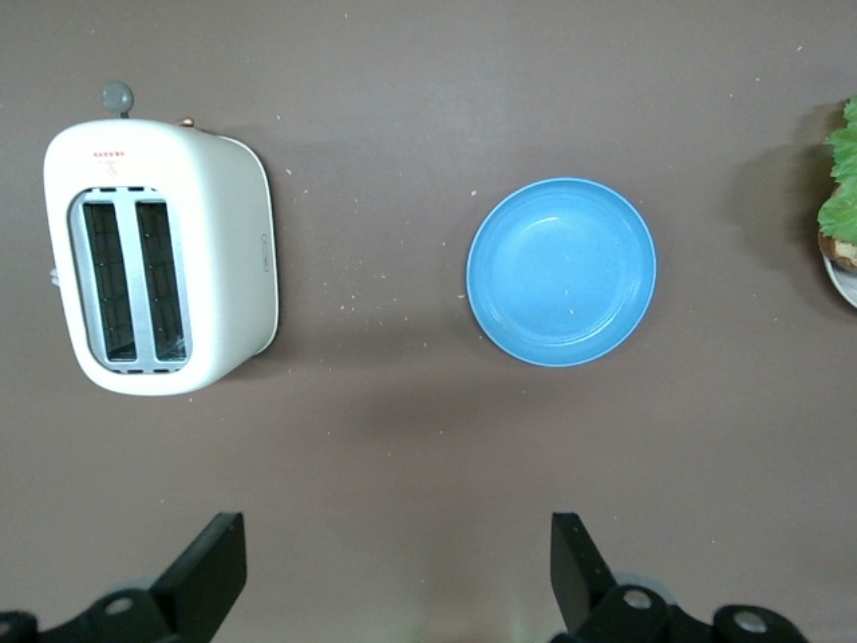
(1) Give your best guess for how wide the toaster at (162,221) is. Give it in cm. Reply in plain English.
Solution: Side to side, the width of the toaster at (162,221) is about 19.3 centimeters.
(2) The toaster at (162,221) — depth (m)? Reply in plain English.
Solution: From the lens, the toaster at (162,221) is about 0.439 meters away.
